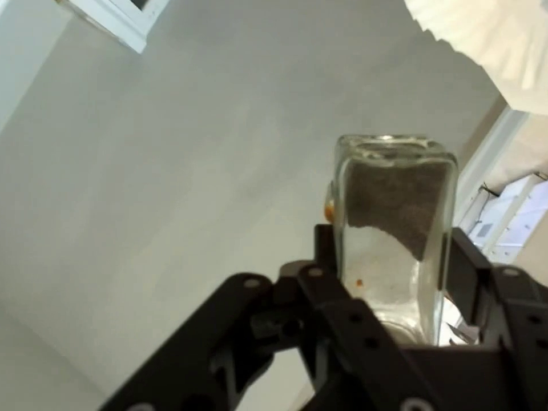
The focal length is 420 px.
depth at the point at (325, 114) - 1.83 m.
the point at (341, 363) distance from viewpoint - 0.09 m.
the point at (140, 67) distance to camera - 2.08 m.
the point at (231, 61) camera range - 1.96 m.
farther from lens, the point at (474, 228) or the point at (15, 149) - The point at (474, 228).
